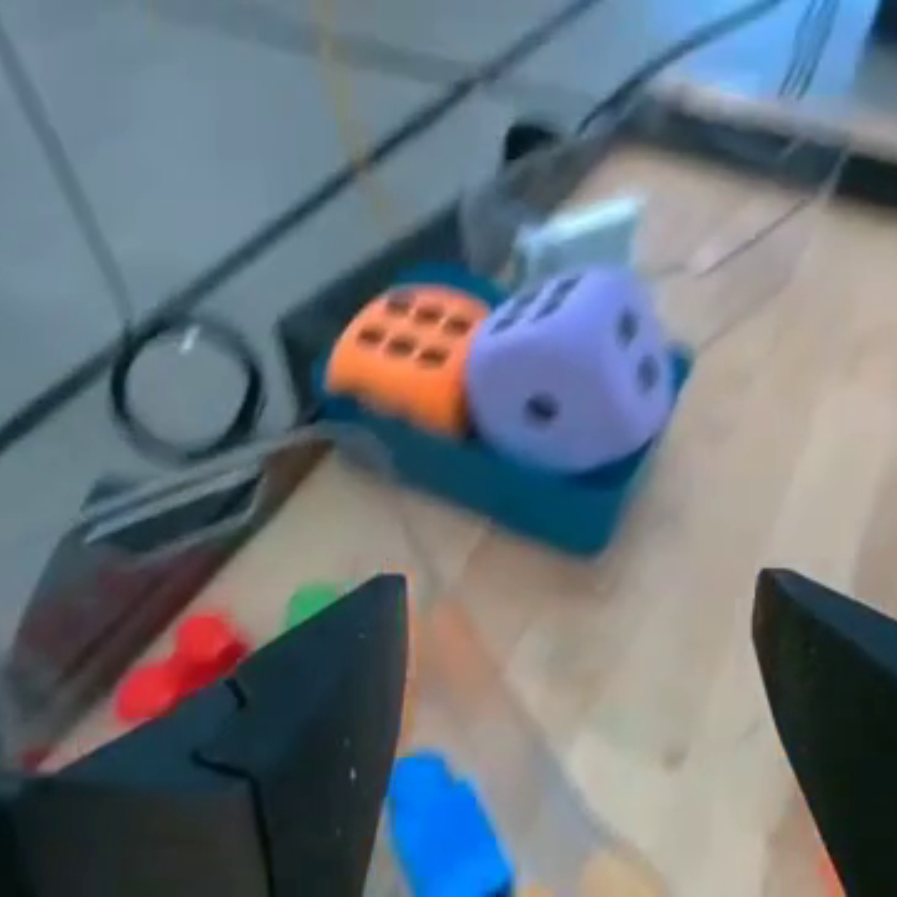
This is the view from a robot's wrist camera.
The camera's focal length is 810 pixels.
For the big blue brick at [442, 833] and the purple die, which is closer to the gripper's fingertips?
the big blue brick

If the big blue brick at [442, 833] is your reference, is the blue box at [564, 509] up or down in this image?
up

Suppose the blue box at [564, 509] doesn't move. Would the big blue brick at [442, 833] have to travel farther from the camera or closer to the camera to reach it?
farther

